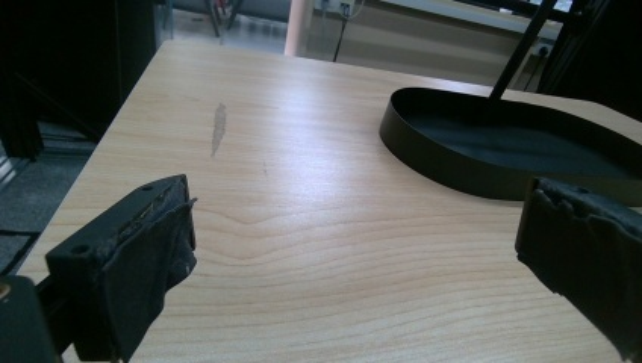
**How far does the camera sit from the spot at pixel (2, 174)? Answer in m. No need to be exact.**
About 1.05 meters from the camera.

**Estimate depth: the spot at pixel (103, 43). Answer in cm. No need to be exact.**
That's 102 centimeters.

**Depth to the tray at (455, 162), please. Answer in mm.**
Looks like 245 millimeters.

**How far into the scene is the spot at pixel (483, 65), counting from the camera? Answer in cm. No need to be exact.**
158 centimeters.

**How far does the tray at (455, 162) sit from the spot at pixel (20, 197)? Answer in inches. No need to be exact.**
roughly 50 inches

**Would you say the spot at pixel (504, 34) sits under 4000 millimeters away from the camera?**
Yes

